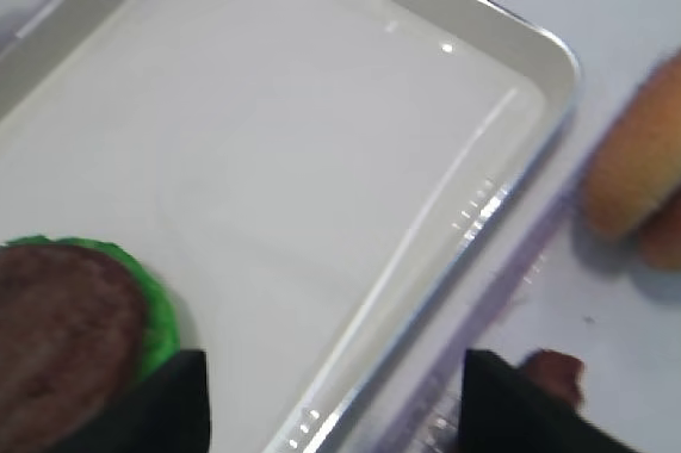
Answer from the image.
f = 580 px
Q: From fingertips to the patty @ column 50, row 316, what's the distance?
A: ~16.3 centimeters
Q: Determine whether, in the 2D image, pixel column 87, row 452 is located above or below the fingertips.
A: below
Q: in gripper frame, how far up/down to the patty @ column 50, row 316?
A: 3.8 centimeters down
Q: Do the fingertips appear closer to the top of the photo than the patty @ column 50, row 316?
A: no
